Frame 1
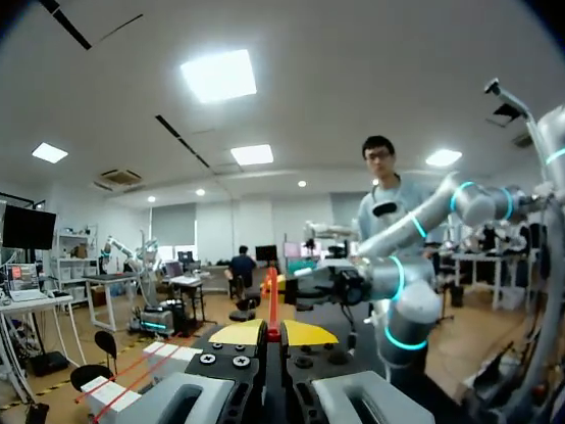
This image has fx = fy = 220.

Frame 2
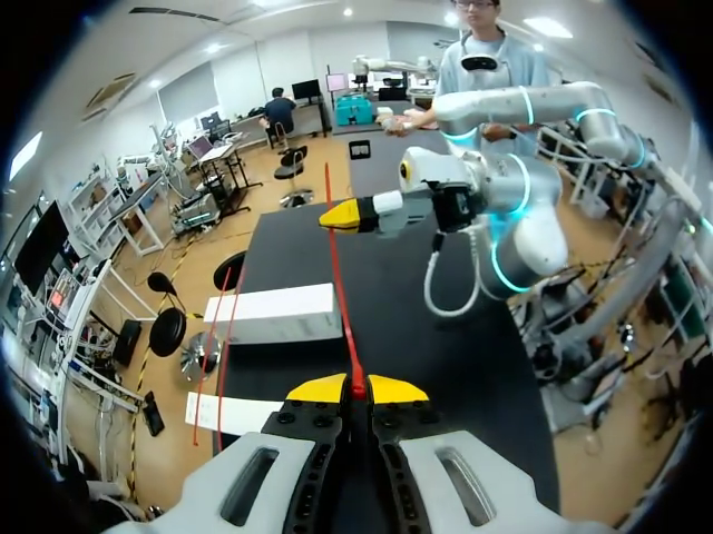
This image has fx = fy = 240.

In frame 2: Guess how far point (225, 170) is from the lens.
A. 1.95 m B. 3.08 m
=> B
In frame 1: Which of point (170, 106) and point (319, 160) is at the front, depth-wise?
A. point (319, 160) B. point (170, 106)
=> B
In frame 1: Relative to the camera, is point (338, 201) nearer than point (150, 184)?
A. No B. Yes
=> A
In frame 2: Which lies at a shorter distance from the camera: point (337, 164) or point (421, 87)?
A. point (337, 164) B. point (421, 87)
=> A
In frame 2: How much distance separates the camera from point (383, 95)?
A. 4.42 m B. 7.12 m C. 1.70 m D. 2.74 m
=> D
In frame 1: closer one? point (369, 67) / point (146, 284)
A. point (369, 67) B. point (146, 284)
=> A
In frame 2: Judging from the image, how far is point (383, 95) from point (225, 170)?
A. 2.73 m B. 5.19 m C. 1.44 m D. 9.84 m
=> A
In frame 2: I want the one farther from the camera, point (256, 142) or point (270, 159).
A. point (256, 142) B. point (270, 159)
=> A
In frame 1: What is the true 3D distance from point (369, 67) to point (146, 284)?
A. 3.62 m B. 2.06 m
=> A
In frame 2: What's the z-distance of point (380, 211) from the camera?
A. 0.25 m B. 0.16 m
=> A
